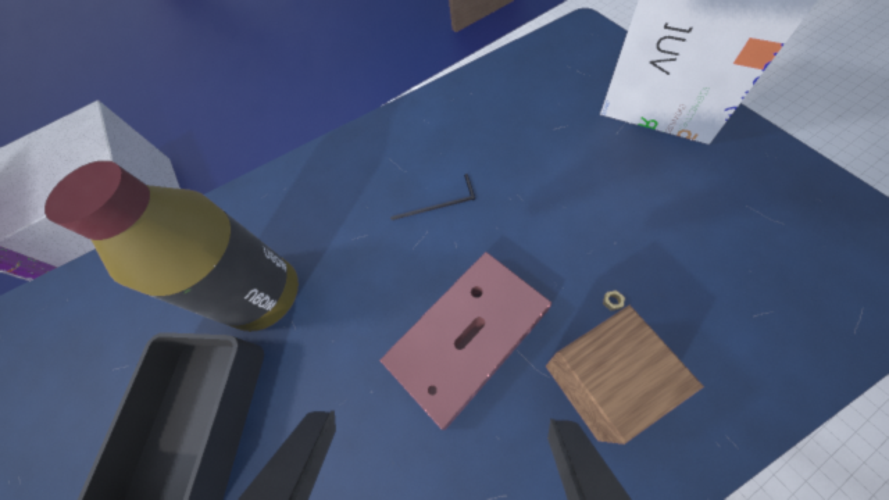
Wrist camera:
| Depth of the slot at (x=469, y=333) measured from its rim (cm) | 1.3 cm |
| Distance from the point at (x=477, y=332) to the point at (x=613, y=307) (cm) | 7.8 cm |
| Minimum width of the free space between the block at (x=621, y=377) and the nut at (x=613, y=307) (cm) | 1.0 cm |
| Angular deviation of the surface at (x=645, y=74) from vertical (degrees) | 0 degrees |
